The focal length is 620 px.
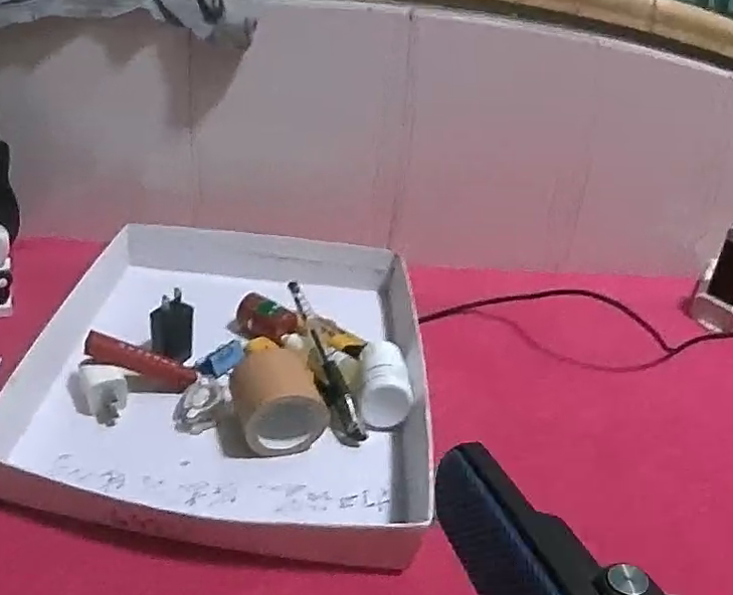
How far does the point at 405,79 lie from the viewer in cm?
54.6

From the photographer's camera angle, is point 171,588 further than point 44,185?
No

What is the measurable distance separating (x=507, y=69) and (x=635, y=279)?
28.6cm

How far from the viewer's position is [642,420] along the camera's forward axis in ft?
1.52

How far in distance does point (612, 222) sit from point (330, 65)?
0.35 m

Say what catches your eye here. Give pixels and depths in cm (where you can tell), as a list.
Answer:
- brown tape roll (276,404): 34.9 cm
- black cable (561,292)
- black plug (170,324): 41.1 cm
- small charger stand (723,278)
- white plug (100,386): 36.1 cm
- pen (325,364)

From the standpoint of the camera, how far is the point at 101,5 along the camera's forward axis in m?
0.46

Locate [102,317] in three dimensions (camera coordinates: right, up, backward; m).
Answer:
(-0.212, -0.017, -0.468)

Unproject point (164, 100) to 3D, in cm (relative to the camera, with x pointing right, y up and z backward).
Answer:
(-17.6, 18.0, -51.8)

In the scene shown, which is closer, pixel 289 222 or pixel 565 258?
pixel 289 222

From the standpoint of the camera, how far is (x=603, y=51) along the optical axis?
56.1 centimetres

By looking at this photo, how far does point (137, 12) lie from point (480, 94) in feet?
1.06

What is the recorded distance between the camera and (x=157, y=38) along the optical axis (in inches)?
19.26

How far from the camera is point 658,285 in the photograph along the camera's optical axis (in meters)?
0.67

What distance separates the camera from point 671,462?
42.5cm

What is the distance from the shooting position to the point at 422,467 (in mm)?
344

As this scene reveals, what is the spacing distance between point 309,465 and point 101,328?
0.21m
